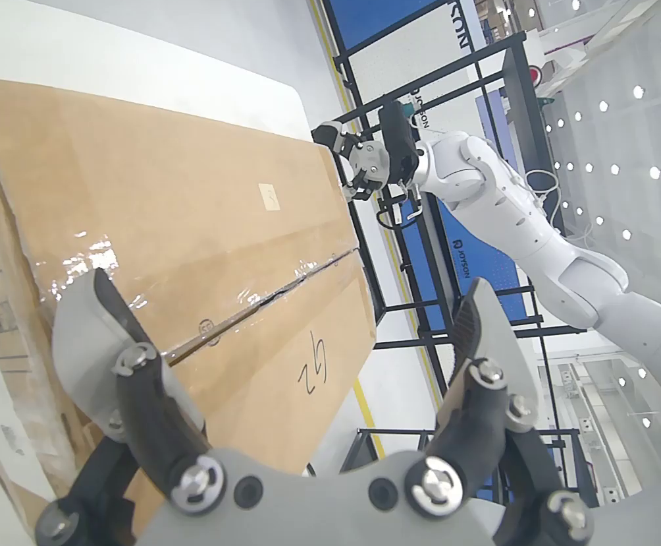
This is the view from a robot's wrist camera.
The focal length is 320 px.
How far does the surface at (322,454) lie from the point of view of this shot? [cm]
153.1
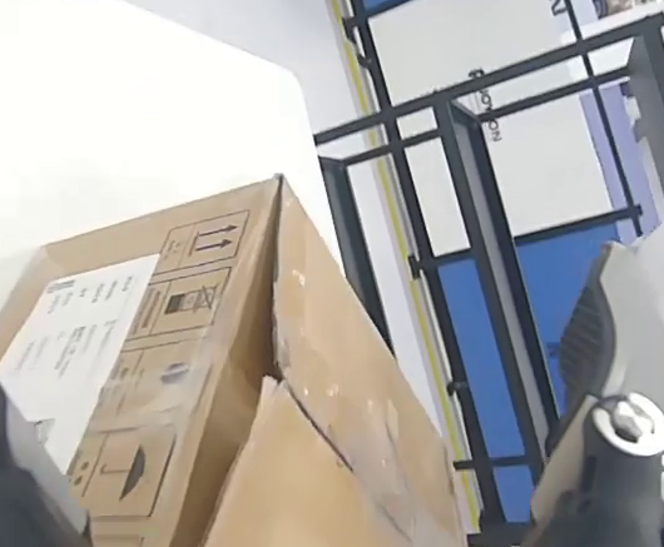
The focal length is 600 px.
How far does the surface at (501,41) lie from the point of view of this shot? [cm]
289.4
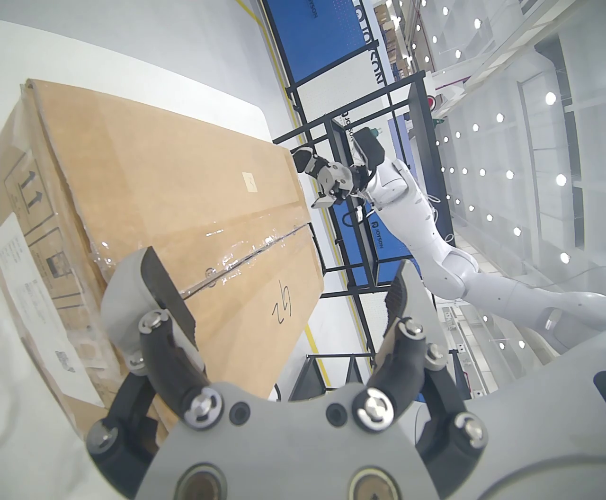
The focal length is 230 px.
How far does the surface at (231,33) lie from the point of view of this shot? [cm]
181.6
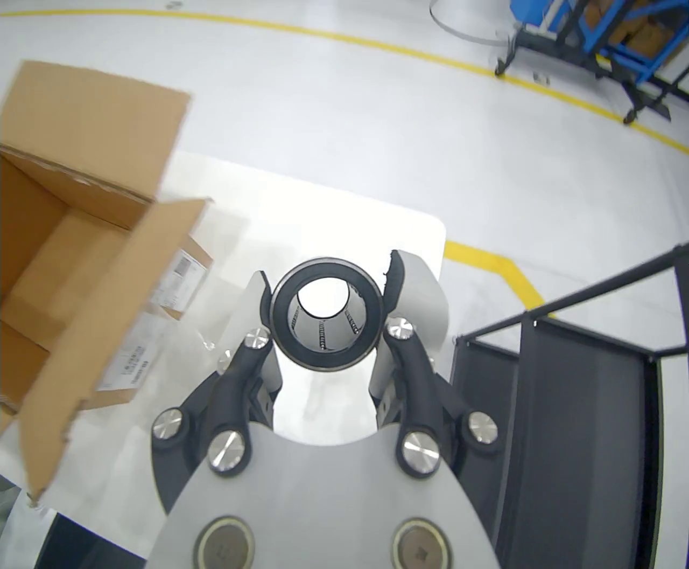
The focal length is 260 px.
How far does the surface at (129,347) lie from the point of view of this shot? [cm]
30.2
